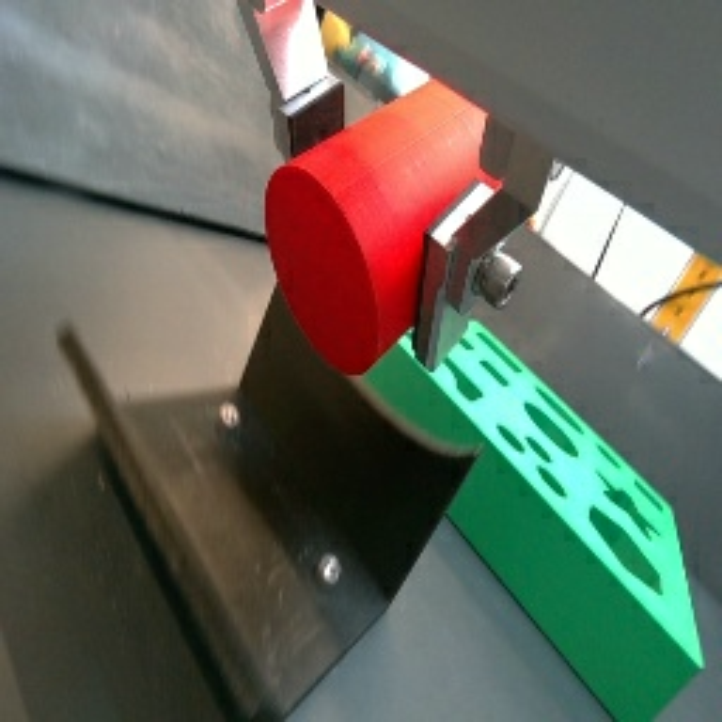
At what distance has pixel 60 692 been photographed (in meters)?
0.12

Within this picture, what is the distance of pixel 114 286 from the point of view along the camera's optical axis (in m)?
0.26

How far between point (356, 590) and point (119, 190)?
0.28 m

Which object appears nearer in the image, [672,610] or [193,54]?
[672,610]

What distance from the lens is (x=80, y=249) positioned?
26.4 centimetres

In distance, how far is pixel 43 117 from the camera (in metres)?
0.29

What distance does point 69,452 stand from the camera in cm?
16.9

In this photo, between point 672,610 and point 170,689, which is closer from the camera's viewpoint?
point 170,689

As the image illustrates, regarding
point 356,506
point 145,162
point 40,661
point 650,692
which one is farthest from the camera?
point 145,162

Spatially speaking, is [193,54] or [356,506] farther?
[193,54]

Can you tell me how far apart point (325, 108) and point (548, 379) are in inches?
19.28

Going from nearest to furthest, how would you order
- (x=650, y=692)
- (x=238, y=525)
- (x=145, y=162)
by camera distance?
(x=238, y=525) < (x=650, y=692) < (x=145, y=162)

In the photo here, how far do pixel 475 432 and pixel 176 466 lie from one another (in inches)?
6.93

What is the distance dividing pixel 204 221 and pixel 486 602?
31.7 centimetres

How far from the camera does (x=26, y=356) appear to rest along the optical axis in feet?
0.62

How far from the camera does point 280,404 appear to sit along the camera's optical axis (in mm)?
230

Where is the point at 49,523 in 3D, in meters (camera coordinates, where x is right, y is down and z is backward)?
(-0.102, 0.041, -0.147)

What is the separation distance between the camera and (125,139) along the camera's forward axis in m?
0.33

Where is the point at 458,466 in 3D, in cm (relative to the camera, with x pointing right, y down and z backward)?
(4.3, 3.2, -17.8)

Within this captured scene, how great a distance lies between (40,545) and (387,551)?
131 mm

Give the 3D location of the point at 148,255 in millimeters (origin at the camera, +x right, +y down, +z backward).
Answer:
(-143, -55, -305)

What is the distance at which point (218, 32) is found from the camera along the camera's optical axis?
42.8 centimetres

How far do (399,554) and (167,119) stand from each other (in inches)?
12.87
